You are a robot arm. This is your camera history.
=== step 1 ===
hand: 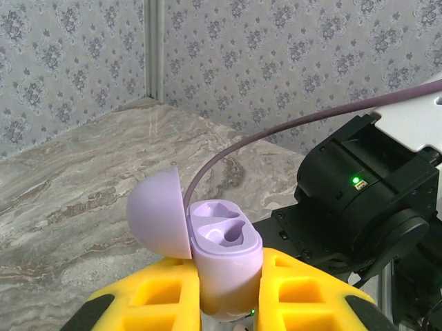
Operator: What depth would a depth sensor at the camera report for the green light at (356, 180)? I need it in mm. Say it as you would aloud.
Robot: one hundred seventy-four millimetres
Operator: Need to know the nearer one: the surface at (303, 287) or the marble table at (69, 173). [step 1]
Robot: the surface at (303, 287)
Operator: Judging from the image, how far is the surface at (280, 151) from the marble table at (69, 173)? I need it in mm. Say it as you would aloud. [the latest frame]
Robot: four hundred eighty-six millimetres
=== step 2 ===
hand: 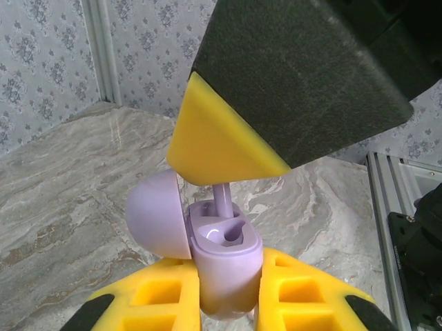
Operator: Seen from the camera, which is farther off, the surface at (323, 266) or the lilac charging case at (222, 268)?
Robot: the surface at (323, 266)
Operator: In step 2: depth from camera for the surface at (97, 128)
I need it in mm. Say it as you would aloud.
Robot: six hundred thirty-eight millimetres
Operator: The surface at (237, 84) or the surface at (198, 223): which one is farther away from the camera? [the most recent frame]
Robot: the surface at (198, 223)
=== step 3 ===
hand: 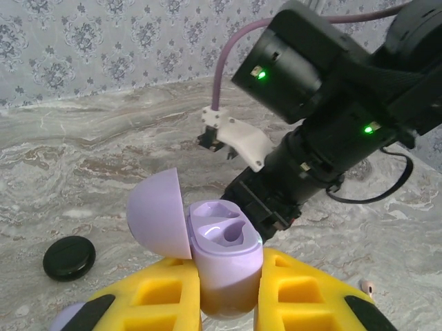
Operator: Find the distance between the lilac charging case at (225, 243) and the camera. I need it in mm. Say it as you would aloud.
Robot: eighty-one millimetres
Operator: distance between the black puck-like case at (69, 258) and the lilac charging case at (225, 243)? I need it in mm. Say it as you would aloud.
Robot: two hundred sixty-six millimetres
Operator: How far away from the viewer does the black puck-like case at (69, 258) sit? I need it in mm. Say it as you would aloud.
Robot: two hundred seventy-nine millimetres
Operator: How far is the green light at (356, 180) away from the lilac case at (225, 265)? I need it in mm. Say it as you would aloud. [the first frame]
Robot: one hundred thirty-four millimetres
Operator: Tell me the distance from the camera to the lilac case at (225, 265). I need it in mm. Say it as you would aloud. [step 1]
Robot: seventy-one millimetres
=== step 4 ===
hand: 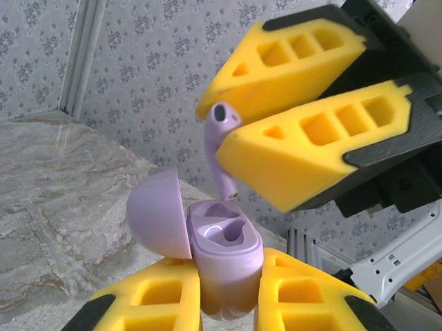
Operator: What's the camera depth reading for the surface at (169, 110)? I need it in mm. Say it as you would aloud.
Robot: seven hundred thirty-four millimetres
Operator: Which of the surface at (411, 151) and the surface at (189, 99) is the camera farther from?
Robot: the surface at (189, 99)
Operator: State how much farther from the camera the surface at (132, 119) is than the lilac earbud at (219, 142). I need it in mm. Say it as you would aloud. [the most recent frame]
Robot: six hundred eighty-one millimetres
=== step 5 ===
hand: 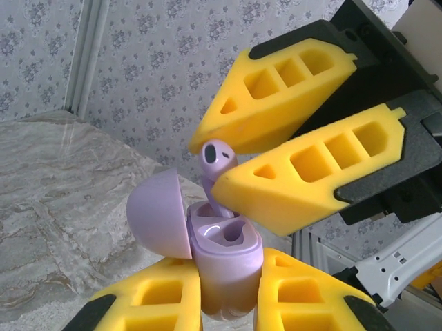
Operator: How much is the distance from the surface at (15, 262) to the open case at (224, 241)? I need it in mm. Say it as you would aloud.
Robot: four hundred sixteen millimetres
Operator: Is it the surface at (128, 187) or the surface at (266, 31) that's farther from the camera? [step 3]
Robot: the surface at (128, 187)
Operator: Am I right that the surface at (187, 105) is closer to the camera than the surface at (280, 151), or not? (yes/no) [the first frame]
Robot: no
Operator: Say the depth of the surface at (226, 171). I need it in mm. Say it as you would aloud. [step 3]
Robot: four hundred fifty-two millimetres
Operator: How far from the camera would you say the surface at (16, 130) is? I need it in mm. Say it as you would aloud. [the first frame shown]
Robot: five hundred fifty-three millimetres
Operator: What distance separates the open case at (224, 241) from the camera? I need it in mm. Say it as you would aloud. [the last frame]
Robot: eighty-two millimetres
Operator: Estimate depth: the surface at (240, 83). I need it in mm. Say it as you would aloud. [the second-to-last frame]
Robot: eighty-nine millimetres
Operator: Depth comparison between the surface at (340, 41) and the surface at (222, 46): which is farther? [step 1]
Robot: the surface at (222, 46)
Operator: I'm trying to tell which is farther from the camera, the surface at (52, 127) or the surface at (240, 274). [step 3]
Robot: the surface at (52, 127)
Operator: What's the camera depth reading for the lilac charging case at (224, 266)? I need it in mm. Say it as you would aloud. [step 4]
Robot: seventy-one millimetres
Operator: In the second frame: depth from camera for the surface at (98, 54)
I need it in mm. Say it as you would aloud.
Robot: seven hundred sixteen millimetres
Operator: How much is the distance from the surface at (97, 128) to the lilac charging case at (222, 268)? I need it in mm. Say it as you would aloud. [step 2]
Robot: six hundred fifty-one millimetres
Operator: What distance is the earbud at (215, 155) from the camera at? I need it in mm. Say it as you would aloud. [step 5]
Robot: eighty-seven millimetres
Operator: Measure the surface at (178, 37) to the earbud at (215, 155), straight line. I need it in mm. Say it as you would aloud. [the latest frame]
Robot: six hundred sixty-six millimetres
